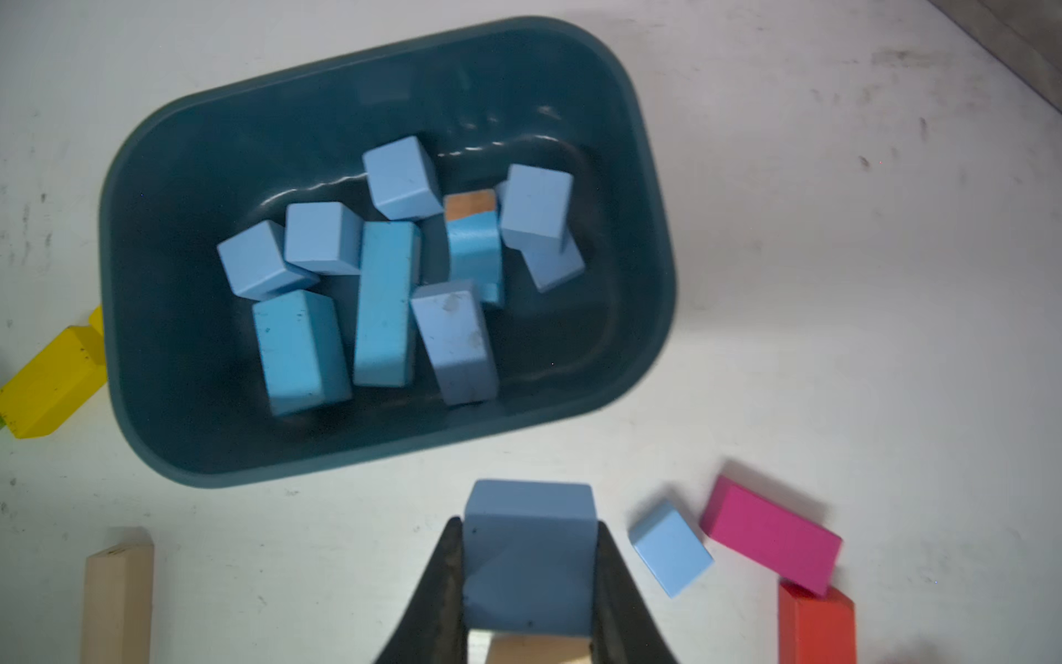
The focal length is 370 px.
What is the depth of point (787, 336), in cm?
20.9
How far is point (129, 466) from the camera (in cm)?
22.3
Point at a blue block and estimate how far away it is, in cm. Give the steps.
Pixel: (296, 326)
Edge pixels: (289, 292), (313, 407)
Span in the image = √((313 - 289)² + (407 - 292)²) = 117 px
Physical span ≈ 5.7 cm
Depth = focal length × physical span / span in the image = 370 × 5.7 / 117 = 18.0 cm
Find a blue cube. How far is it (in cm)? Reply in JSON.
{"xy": [322, 238], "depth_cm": 19.6}
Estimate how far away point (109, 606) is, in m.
0.202
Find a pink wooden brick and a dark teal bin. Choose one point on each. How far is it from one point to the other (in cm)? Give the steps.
Pink wooden brick: at (794, 547), depth ≈ 18.6 cm
Dark teal bin: at (503, 93), depth ≈ 20.4 cm
Offset across the image ≈ 26.6 cm
Depth offset = 20.4 - 18.6 = 1.8 cm
Total distance = √(offset across the image² + depth offset²) = √(26.6² + 1.8²) = 26.7 cm
